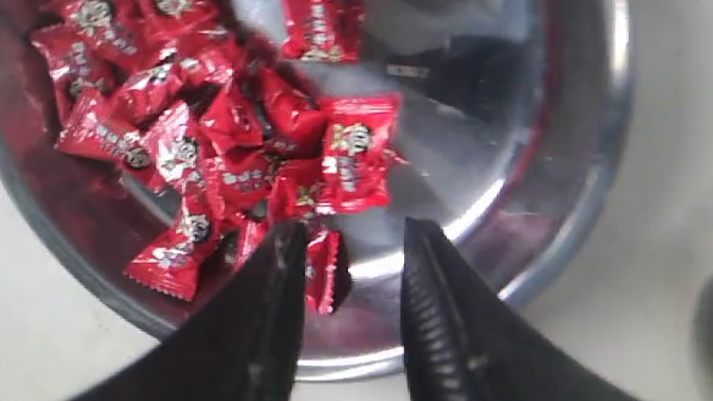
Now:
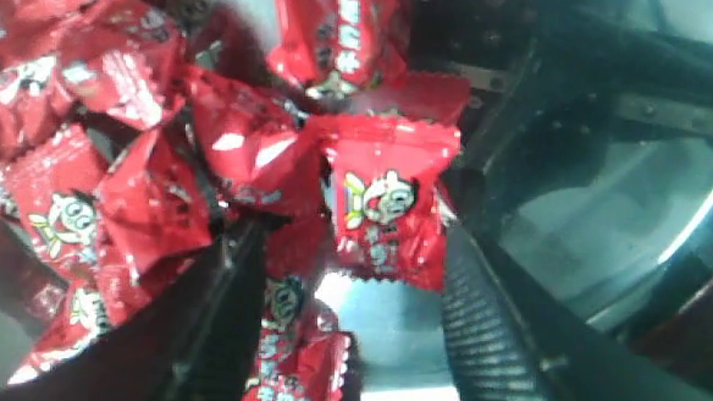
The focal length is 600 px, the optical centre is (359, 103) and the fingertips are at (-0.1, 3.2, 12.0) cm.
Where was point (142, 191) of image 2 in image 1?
[223, 113]
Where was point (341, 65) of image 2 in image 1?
[317, 40]
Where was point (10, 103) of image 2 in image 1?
[143, 89]
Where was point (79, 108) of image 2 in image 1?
[186, 86]
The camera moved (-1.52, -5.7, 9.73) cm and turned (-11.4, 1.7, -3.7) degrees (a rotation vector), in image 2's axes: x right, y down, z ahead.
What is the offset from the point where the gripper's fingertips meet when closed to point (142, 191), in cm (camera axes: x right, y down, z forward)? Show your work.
Same point in image 1: (223, 113)
Lens distortion: small
With the camera's turn undone = (223, 113) rotated by (11.4, -1.7, 3.7) degrees = (205, -18)
Disparity in y = -18 - 191 = -209 px
Pixels from centre = -18 - 103 = -121 px
Depth = (focal length * move down - pixels from centre * move ahead) / disparity = (600 * (-5.7) - (-121) * 9.73) / (-209) = (-3420 - (-1177.33)) / (-209) = -2242.67 / (-209) = 10.7 cm
Right of the camera = (x - centre x) * depth / focal length = (142 - 359) * 10.7 / 600 = -3.9 cm
Down from the camera = (y - centre y) * depth / focal length = (191 - 103) * 10.7 / 600 = 1.6 cm
Offset = (right, down, depth) - fingertips = (-3.9, 1.6, 10.7) - (-0.1, 3.2, 12.0) = (-3.8, -1.6, -1.3) cm
Is that point where the fingertips would close? no
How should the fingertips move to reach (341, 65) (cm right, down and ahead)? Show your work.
Same point in image 1: (317, 40)
Lens distortion: small
With the camera's turn undone = (317, 40) rotated by (11.4, -1.7, 3.7) degrees = (305, -89)
Disparity in y = -89 - 65 = -154 px
Pixels from centre = -89 - 103 = -192 px
Depth = (focal length * move down - pixels from centre * move ahead) / disparity = (600 * (-5.7) - (-192) * 9.73) / (-154) = (-3420 - (-1868.16)) / (-154) = -1551.84 / (-154) = 10.1 cm
Right of the camera = (x - centre x) * depth / focal length = (341 - 359) * 10.1 / 600 = -0.3 cm
Down from the camera = (y - centre y) * depth / focal length = (65 - 103) * 10.1 / 600 = -0.6 cm
Offset = (right, down, depth) - fingertips = (-0.3, -0.6, 10.1) - (-0.1, 3.2, 12.0) = (-0.2, -3.8, -1.9) cm
Is that point where the fingertips would close? no
